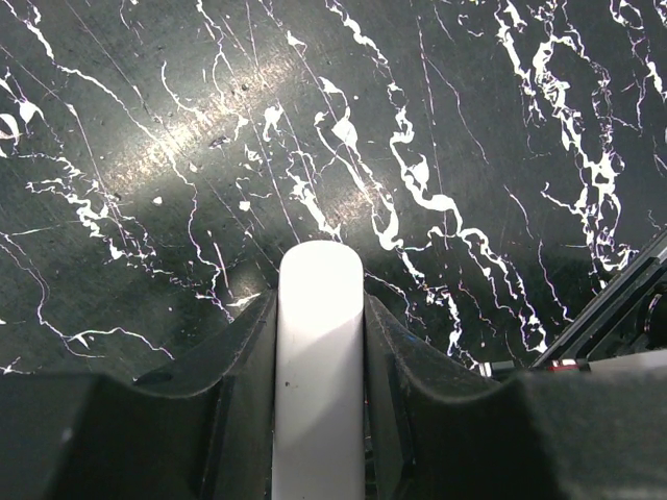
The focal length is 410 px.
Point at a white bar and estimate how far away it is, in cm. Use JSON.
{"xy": [318, 438], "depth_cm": 11.9}
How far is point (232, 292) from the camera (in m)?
0.25
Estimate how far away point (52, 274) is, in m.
0.22
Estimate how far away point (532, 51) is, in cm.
30.3
